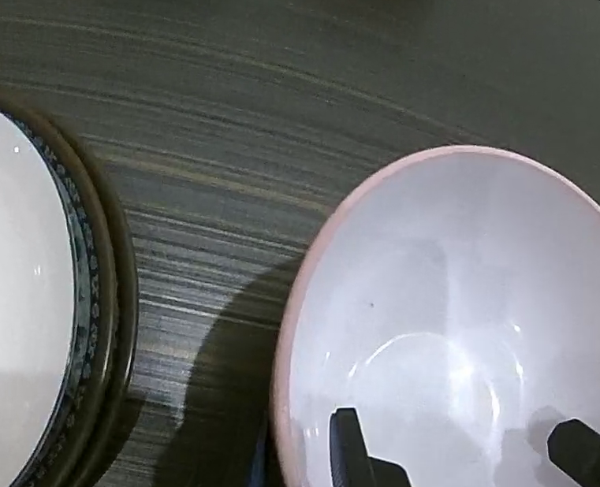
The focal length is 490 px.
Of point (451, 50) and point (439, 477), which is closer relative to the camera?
point (439, 477)

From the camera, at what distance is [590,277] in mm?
175

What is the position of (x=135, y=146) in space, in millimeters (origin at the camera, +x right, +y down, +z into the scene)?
(-76, -46, 214)

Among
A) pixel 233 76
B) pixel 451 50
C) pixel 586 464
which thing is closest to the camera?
pixel 586 464

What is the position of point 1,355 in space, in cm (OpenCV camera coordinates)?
(-11.2, 4.0, 15.5)

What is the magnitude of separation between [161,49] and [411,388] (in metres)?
0.206

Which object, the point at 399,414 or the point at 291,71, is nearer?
the point at 399,414

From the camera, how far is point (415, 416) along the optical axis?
7.17 inches

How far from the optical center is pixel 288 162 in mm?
234

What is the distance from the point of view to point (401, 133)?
0.263 metres

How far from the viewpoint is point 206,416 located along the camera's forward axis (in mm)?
183

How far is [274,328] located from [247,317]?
0.013 metres

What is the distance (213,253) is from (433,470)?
5.08 inches

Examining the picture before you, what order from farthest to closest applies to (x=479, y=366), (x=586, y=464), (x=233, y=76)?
(x=233, y=76) > (x=479, y=366) > (x=586, y=464)

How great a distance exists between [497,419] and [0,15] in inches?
13.00

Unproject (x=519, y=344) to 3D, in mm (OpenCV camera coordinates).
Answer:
(94, 42, 190)

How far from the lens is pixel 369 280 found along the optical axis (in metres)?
0.171

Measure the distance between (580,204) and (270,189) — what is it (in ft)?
0.444

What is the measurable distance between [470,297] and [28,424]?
0.575 feet

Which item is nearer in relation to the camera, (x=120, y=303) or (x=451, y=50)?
(x=120, y=303)

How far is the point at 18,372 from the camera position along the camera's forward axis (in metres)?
0.153

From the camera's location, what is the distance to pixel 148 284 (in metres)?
0.194

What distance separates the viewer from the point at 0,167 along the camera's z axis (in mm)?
161
